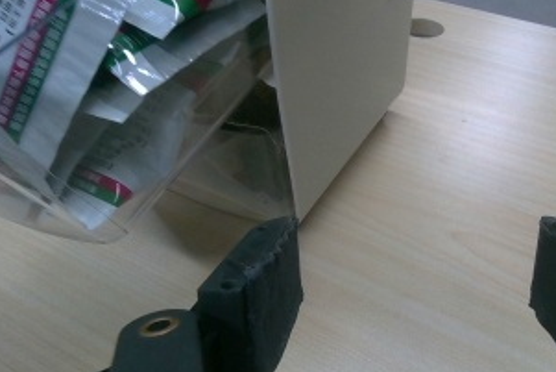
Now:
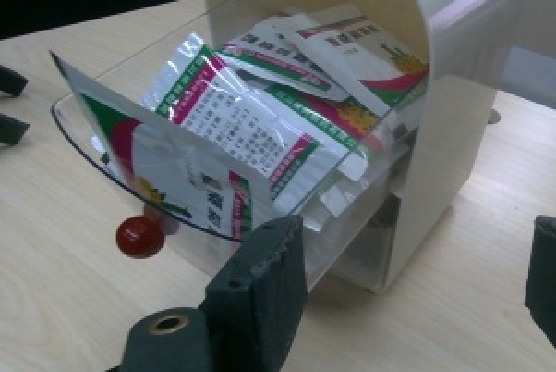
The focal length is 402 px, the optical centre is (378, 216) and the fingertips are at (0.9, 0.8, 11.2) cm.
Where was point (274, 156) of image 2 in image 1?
[18, 6]
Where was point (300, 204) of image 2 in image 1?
[91, 86]
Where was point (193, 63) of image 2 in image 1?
out of view
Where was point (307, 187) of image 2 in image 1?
[92, 57]
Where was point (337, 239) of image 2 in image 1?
[173, 143]
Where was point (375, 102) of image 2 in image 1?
out of view
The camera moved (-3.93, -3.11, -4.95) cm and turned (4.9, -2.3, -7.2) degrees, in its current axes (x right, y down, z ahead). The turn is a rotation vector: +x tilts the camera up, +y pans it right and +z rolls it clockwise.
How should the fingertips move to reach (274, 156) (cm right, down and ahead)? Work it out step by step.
Match in image 1: (18, 6)
Lens distortion: small
Without the rotation = (18, 6) rotated by (-4.9, 2.3, 7.2) degrees = (85, 15)
Disparity in x = 85 − 274 = -189 px
Pixels from centre = 85 − 378 = -293 px
Depth = (focal length × move right − pixels from centre × move ahead) / disparity = (402 × (-3.93) − (-293) × (-4.95)) / (-189) = (-1579.86 − 1450.35) / (-189) = -3030.21 / (-189) = 16.0 cm
Right of the camera = (x − centre x) × depth / focal length = (274 − 378) × 16.0 / 402 = -4.1 cm
Down from the camera = (y − centre y) × depth / focal length = (156 − 216) × 16.0 / 402 = -2.4 cm
From the fingertips = (right, down, depth) − fingertips = (-4.1, -2.4, 16.0) − (0.9, 0.8, 11.2) = (-5.0, -3.2, 4.8) cm
Between the fingers? no
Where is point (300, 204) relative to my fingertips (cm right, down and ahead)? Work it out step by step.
Match in image 1: (91, 86)
Lens distortion: small
Without the rotation = (91, 86) rotated by (-4.9, 2.3, 7.2) degrees = (137, 94)
Disparity in x = 137 − 300 = -163 px
Pixels from centre = 137 − 378 = -241 px
Depth = (focal length × move right − pixels from centre × move ahead) / disparity = (402 × (-3.93) − (-241) × (-4.95)) / (-163) = (-1579.86 − 1192.95) / (-163) = -2772.81 / (-163) = 17.0 cm
Right of the camera = (x − centre x) × depth / focal length = (300 − 378) × 17.0 / 402 = -3.3 cm
Down from the camera = (y − centre y) × depth / focal length = (204 − 216) × 17.0 / 402 = -0.5 cm
From the fingertips = (right, down, depth) − fingertips = (-3.3, -0.5, 17.0) − (0.9, 0.8, 11.2) = (-4.2, -1.3, 5.8) cm
Between the fingers? no
